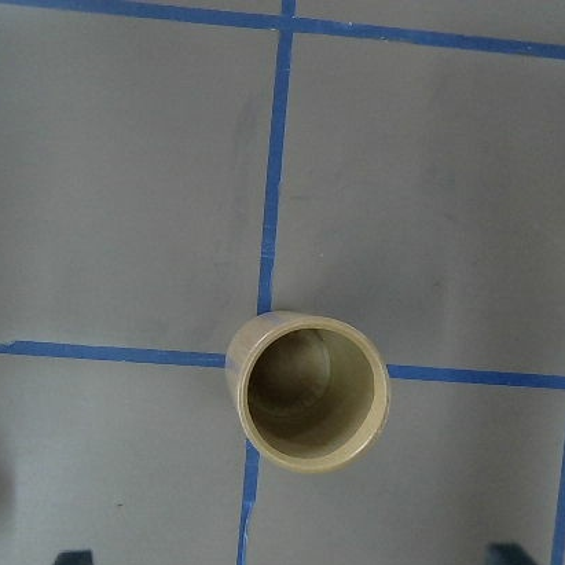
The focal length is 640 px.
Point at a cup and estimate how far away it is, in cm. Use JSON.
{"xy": [307, 378], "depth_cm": 45.0}
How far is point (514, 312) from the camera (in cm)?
46.8
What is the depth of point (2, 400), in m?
0.449
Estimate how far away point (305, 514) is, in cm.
46.8
